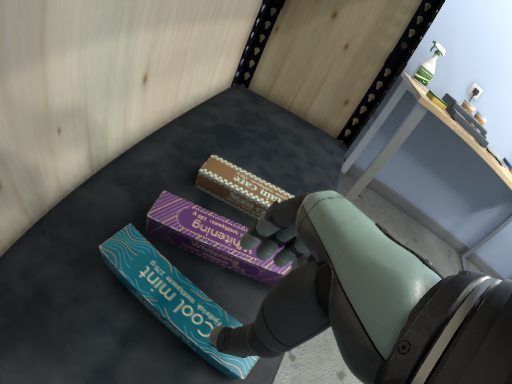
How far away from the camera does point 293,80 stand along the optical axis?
62.7 centimetres

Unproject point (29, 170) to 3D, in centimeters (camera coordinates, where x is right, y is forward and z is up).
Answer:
(-25.4, 21.3, 2.4)

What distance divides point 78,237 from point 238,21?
0.500m

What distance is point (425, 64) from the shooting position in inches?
42.60

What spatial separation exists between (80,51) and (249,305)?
1.133ft

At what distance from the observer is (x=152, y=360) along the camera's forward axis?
0.212 metres

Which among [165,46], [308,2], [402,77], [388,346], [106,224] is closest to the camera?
[388,346]

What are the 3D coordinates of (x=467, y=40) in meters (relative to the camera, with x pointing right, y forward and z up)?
(1.239, 0.976, 0.887)

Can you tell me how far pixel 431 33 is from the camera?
1067 mm

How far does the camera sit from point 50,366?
16.0 centimetres

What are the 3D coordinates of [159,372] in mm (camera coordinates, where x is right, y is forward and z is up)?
(-98, 206, -183)

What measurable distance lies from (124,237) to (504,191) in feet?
7.538

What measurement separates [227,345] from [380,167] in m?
1.167

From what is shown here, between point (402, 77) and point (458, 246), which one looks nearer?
point (402, 77)

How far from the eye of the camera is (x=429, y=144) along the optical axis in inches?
57.52

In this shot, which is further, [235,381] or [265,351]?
[235,381]

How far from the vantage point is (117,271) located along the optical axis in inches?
9.31

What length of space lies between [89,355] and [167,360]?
0.273ft

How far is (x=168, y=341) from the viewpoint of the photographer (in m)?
0.232

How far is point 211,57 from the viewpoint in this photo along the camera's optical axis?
474 mm

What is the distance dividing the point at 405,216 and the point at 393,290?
2.068m

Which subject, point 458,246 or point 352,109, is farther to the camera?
point 458,246

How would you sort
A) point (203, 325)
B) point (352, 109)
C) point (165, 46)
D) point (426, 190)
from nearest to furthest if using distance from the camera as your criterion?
1. point (203, 325)
2. point (165, 46)
3. point (352, 109)
4. point (426, 190)
